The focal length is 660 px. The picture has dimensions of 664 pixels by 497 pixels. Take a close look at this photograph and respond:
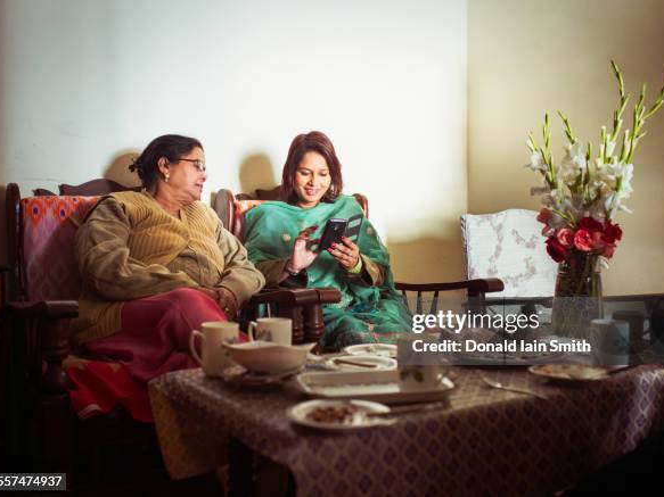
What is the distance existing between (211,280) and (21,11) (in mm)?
1172

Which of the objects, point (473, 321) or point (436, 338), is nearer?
point (436, 338)

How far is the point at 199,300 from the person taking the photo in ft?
6.35

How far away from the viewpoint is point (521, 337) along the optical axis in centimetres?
152

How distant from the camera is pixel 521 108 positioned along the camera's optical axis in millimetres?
3355

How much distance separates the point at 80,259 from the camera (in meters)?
2.09

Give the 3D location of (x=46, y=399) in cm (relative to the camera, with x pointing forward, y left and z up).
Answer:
(167, 73, -38)

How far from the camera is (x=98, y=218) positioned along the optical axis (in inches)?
84.7

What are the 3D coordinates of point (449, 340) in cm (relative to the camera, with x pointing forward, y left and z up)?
(149, -27, -21)

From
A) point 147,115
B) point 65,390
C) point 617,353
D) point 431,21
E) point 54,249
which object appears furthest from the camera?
point 431,21

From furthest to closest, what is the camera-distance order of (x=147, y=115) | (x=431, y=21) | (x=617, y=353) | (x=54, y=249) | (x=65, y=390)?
(x=431, y=21), (x=147, y=115), (x=54, y=249), (x=65, y=390), (x=617, y=353)

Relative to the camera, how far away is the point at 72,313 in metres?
1.67

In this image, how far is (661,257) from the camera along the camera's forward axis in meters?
2.69

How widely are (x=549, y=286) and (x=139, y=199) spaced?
183 cm

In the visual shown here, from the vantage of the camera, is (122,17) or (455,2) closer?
(122,17)

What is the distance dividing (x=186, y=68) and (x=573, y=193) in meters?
1.71

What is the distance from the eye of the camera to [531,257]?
3.00 m

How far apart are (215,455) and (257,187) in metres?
1.72

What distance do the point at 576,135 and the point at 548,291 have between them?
742 mm

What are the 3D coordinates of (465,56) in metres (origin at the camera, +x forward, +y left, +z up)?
(3.66, -0.74, 1.07)

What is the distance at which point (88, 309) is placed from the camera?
2.03 meters

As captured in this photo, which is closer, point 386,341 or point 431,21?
point 386,341

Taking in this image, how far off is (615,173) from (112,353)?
1.45 metres
